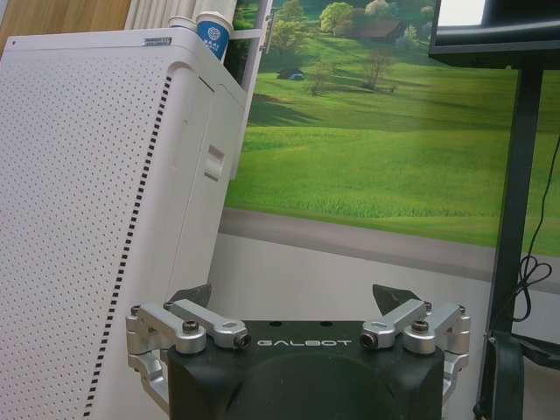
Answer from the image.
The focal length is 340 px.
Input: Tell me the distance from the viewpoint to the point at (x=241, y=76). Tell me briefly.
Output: 1.171 m.
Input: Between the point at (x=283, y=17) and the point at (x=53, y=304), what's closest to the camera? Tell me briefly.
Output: Looks like the point at (x=53, y=304).
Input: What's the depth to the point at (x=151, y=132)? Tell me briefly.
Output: Roughly 0.643 m.
